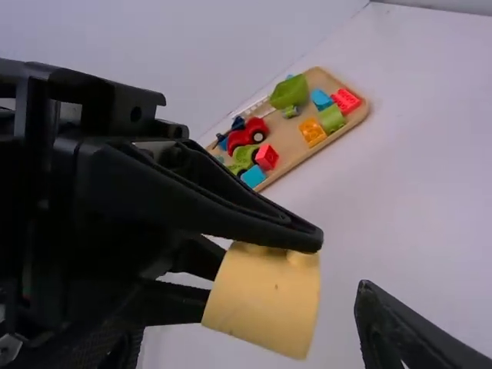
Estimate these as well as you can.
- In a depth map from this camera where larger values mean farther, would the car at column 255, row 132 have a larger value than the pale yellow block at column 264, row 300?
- yes
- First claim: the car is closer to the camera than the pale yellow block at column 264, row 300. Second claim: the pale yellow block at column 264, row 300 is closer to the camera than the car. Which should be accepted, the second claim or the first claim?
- the second claim
